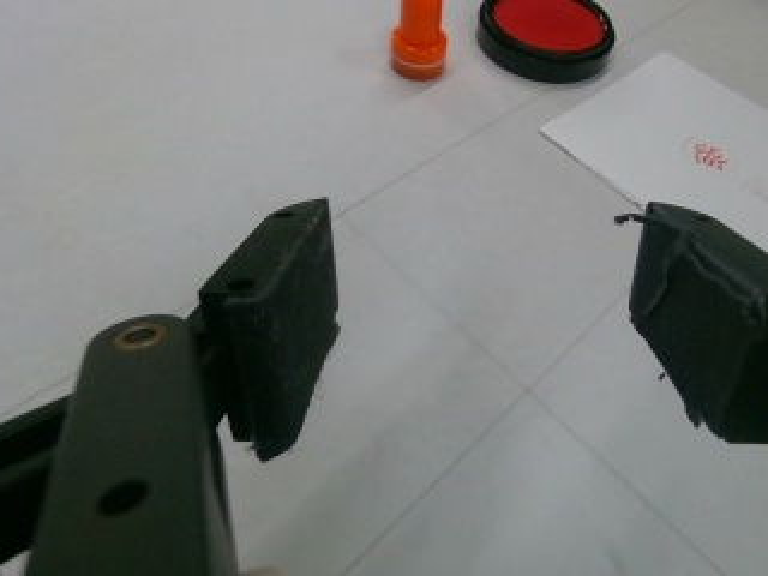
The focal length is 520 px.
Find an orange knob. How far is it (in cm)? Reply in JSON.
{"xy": [418, 37], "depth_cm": 22.4}
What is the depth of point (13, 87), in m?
0.20
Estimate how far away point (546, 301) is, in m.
0.18
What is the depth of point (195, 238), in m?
0.17
